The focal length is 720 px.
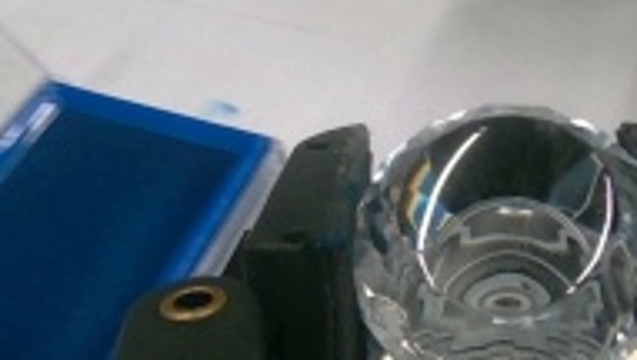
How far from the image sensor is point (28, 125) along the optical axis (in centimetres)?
25.2

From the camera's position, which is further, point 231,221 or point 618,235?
point 231,221

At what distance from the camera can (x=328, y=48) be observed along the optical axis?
277 mm

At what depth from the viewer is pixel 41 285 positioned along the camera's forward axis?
215 millimetres

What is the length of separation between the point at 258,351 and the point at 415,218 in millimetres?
33

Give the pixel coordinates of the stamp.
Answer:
[508, 271]

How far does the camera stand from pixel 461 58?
0.26 metres

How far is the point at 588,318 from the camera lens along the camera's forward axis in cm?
8.1

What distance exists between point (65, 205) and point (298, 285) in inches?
6.54

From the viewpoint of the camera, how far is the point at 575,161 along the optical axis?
3.71 inches

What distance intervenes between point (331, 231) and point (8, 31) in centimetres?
26.3

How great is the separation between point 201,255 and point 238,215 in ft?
0.06

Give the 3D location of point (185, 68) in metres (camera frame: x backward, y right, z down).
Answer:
(-0.282, -0.047, -0.040)

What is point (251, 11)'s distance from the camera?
11.67 inches

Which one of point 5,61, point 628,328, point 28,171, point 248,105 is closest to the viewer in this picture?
point 628,328

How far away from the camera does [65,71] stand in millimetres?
290

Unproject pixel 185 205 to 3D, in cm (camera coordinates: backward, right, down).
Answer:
(-22.4, -3.8, 0.8)

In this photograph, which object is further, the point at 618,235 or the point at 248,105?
the point at 248,105
